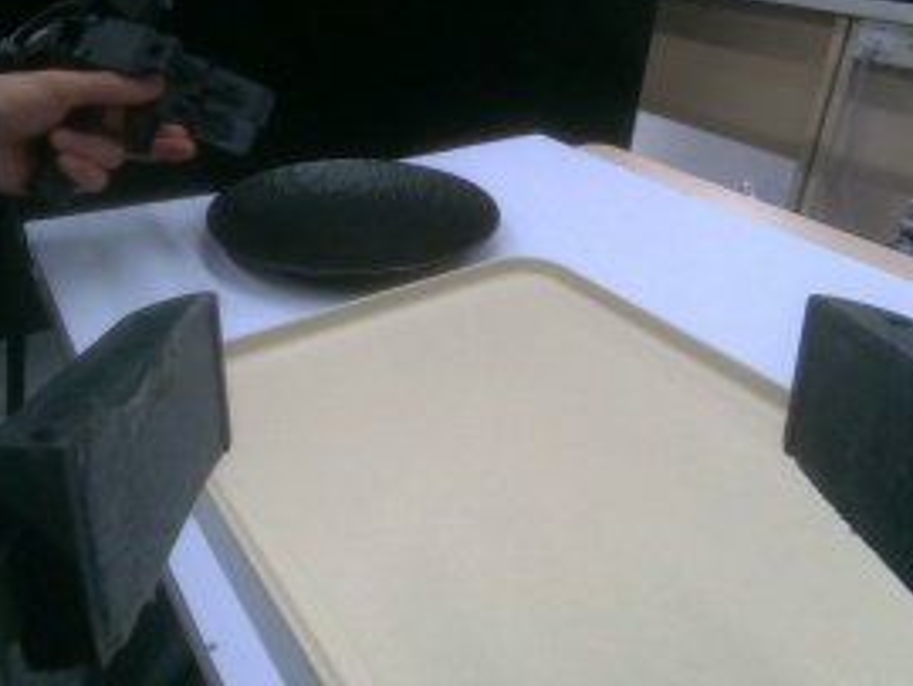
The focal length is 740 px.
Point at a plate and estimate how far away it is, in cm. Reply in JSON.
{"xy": [326, 221], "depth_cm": 55.1}
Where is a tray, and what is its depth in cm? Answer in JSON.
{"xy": [522, 508], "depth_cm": 31.1}
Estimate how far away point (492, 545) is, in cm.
29.3
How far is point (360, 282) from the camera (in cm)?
48.2
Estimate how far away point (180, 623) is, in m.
0.265
